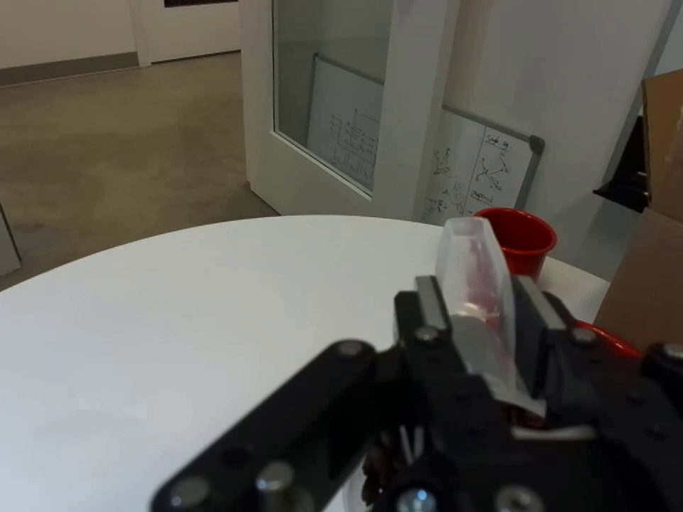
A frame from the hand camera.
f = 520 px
In this picture, how far from the camera is the cup @ [486, 281], in metres? 0.17
Give the 3D distance separating the cup @ [486, 281] and the spot at pixel [157, 185]. Use metres. 2.20
How far does the spot at pixel [175, 109] lie from the point of view of this shot, in metres? 2.88
Guess how far the spot at pixel [236, 198] is from the lens. Use metres. 2.16
How far is the spot at pixel [157, 185] from where the picture was taken, in metres? 2.20
what is distance of the spot at pixel [282, 478] to the camera
Use metres. 0.09
